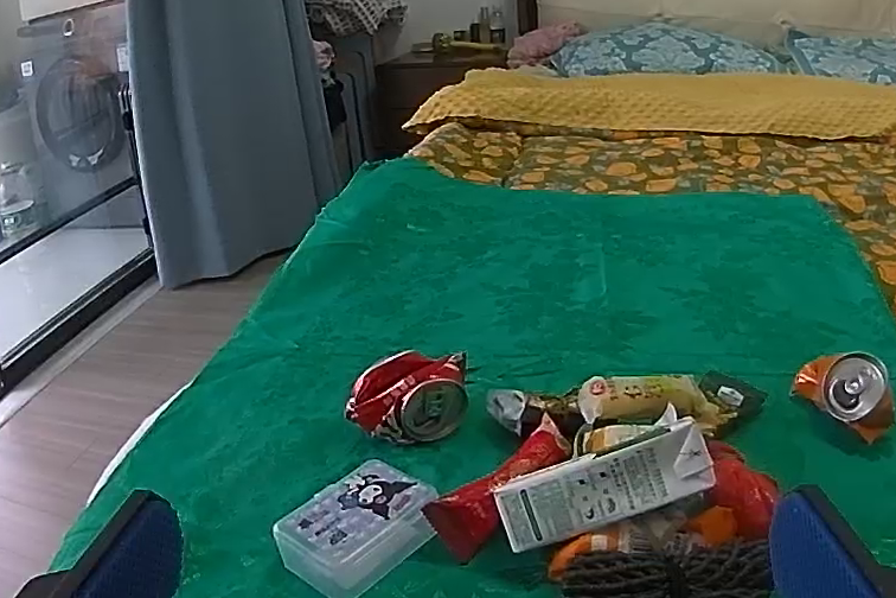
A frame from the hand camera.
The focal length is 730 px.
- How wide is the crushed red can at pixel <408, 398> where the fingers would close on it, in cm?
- Approximately 8.5cm.
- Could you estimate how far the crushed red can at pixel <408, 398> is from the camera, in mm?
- Maybe 510mm.
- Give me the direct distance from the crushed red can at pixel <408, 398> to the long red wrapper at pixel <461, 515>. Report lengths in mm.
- I'd say 114mm.
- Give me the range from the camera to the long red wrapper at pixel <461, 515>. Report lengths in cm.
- Close to 42.1cm.
